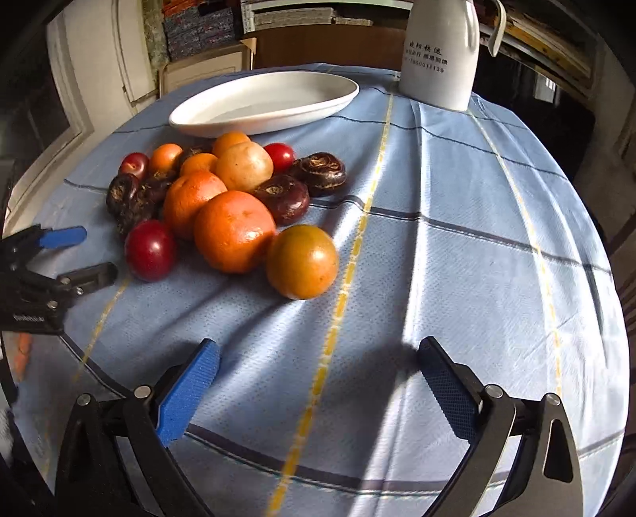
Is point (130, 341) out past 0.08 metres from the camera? Yep
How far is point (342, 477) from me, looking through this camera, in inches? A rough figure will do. 3
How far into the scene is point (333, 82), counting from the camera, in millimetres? 295
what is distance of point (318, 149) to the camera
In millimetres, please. 215
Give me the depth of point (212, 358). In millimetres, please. 100
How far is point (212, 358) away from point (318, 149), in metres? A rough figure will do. 0.20
